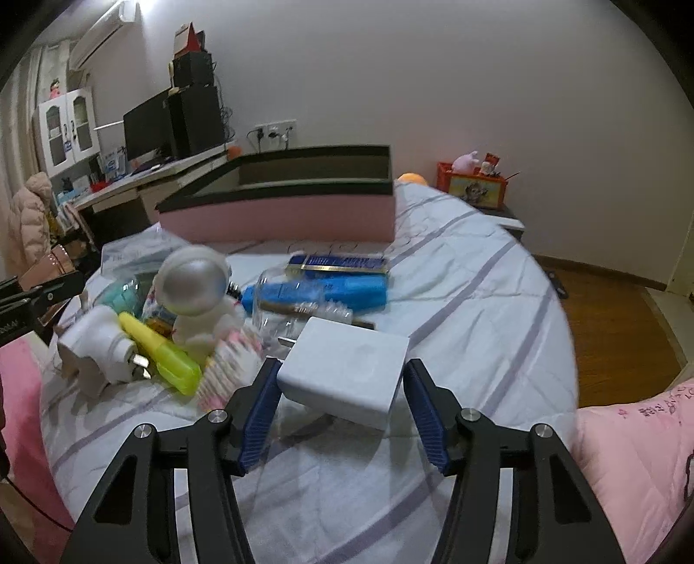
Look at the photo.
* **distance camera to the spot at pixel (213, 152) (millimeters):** 1082
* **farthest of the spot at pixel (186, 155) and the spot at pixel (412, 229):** spot at pixel (186, 155)
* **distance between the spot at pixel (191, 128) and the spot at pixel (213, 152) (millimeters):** 183
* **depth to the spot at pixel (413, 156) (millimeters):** 1196
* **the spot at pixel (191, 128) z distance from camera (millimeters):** 941
